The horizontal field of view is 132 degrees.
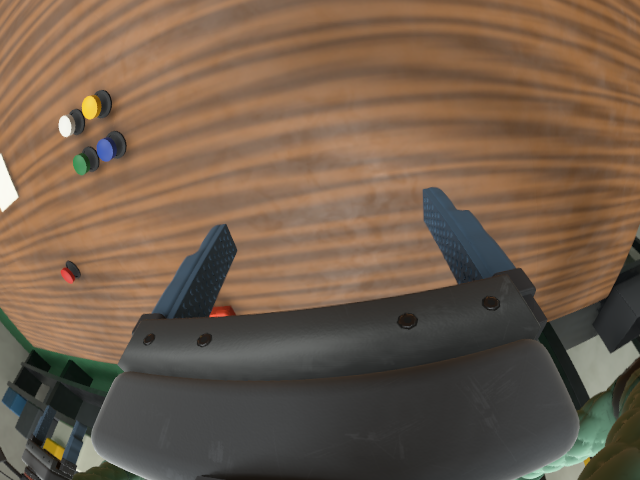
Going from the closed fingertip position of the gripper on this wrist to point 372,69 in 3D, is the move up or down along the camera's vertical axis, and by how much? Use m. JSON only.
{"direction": "up", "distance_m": 0.161}

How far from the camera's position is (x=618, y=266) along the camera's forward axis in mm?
377

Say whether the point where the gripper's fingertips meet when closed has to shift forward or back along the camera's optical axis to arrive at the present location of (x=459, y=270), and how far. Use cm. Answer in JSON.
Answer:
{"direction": "back", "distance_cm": 5.3}

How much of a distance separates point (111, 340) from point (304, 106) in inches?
27.97

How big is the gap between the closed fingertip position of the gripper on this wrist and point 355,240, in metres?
0.21

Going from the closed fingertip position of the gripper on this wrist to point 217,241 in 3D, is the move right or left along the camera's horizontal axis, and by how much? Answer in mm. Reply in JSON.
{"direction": "left", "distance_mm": 57}

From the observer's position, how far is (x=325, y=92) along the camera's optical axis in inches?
10.01

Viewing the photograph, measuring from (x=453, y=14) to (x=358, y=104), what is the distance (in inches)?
5.92

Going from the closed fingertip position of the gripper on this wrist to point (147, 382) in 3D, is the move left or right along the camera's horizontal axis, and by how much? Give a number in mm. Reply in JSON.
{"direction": "left", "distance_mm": 45}

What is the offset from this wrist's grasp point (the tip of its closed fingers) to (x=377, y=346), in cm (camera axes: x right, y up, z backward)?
(1.0, -3.3, 9.8)

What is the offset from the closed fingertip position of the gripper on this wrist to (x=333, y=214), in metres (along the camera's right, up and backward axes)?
(0.014, 0.020, -0.181)

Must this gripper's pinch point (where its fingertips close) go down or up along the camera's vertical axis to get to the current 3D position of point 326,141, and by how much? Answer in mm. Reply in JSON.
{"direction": "up", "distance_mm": 95}

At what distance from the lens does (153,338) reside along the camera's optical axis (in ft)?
0.22

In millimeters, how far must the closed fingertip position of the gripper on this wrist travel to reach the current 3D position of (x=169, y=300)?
90

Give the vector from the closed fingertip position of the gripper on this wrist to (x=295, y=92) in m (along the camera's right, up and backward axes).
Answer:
(-0.027, 0.140, -0.102)

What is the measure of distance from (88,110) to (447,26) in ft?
1.36

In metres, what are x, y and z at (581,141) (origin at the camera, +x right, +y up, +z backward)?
(0.373, 0.140, -0.251)

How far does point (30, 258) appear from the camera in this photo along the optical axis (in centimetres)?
40.1

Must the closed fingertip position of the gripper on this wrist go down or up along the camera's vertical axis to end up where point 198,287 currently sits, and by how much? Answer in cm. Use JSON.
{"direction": "down", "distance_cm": 3.2}

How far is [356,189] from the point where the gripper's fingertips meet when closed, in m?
0.17
